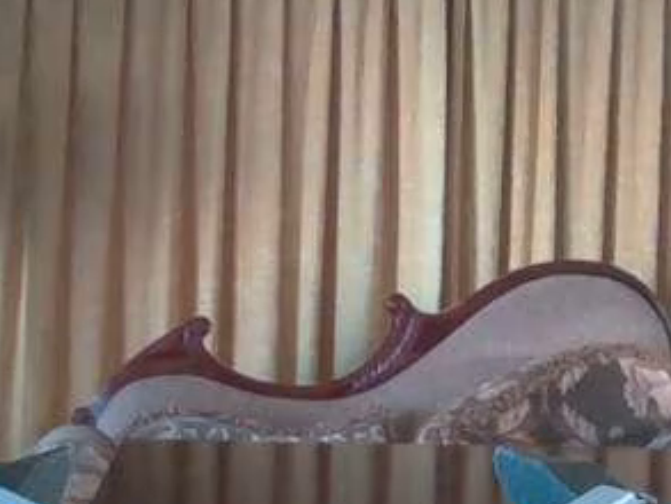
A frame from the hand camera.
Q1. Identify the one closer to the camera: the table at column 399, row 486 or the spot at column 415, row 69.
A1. The table at column 399, row 486.

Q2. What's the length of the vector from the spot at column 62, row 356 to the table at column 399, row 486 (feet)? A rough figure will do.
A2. Approximately 7 feet.

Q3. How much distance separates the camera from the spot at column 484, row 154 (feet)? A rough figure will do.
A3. Approximately 10 feet.

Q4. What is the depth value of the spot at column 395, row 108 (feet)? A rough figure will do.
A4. Approximately 10 feet.

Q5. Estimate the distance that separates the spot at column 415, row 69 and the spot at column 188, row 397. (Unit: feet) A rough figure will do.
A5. Approximately 5 feet.

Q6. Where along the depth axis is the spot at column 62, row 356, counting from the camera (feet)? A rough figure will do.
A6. Approximately 10 feet.

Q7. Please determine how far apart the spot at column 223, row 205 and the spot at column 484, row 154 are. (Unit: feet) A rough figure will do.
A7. Approximately 3 feet.

